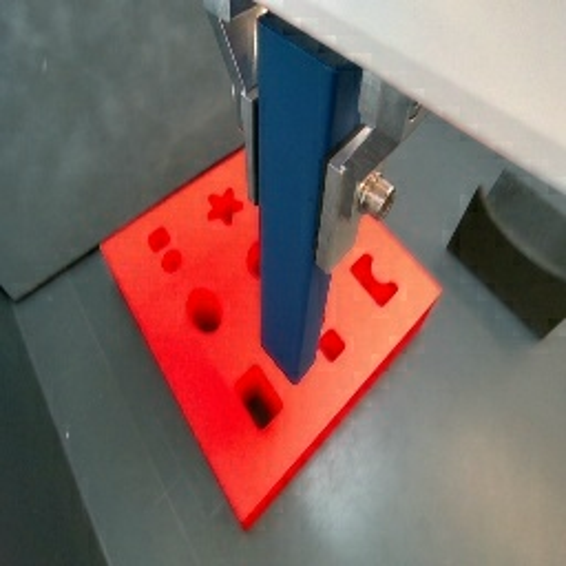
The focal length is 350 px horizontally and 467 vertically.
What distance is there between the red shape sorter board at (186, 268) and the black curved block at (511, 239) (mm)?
319 mm
